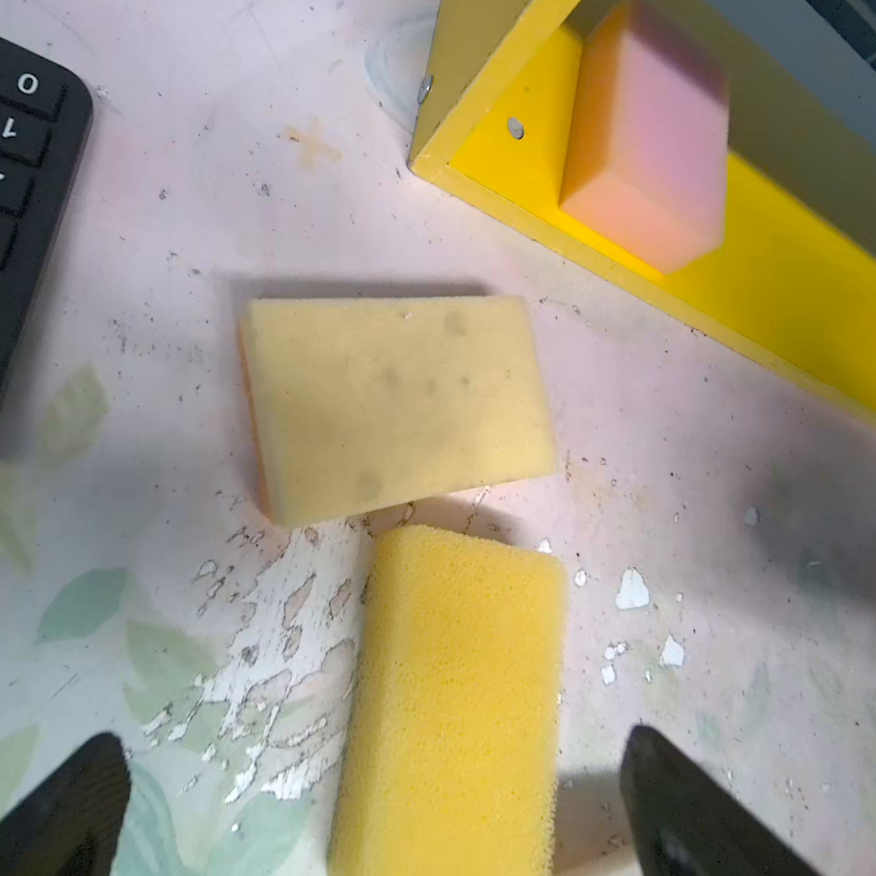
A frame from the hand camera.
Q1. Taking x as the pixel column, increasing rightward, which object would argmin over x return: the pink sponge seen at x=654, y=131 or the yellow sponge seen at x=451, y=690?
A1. the yellow sponge

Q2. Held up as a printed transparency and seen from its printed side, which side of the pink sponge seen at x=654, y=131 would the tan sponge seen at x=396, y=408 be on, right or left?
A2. left

